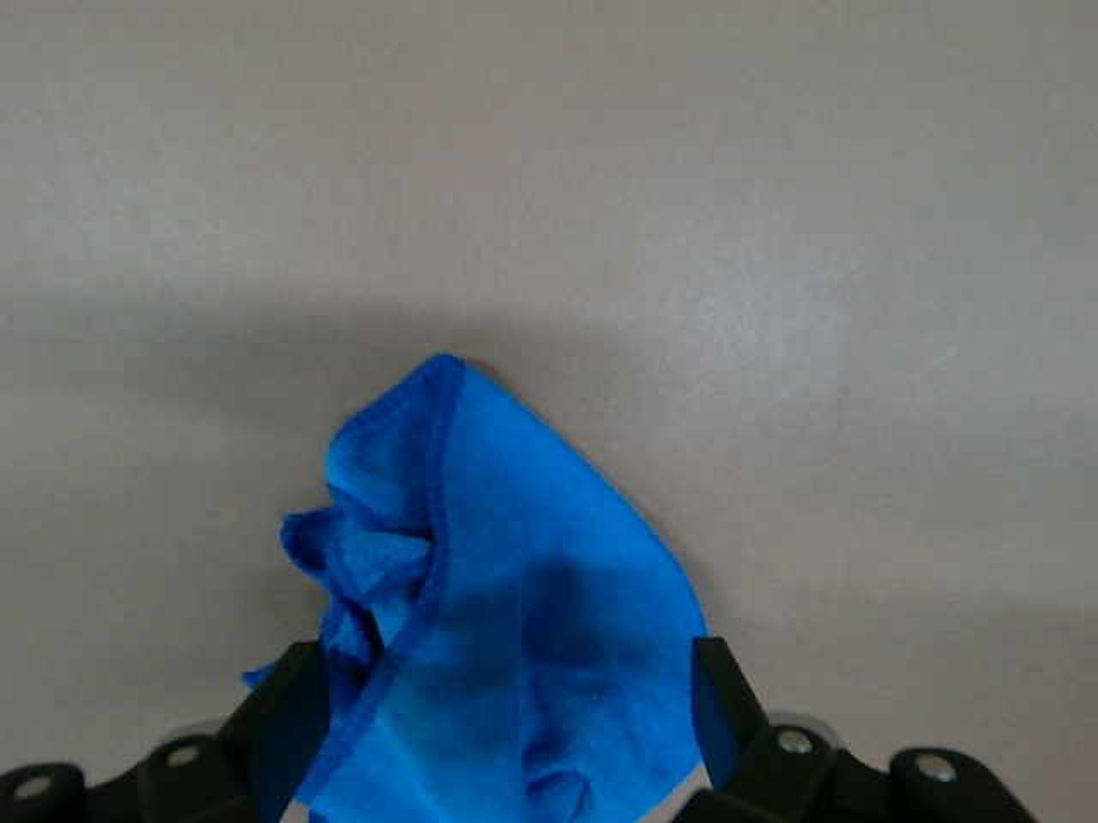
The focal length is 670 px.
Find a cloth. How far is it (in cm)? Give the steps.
Position in the image: (512, 621)
Endpoints: (326, 588), (690, 588)
Apparent span = 690 - 326 = 364 px
Real span ≈ 9.9 cm
Distance = focal length * real span / apparent span = 670 * 9.9 / 364 = 18.2 cm
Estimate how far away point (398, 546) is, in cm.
17.1
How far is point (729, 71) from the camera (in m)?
0.19
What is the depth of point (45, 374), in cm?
20.1
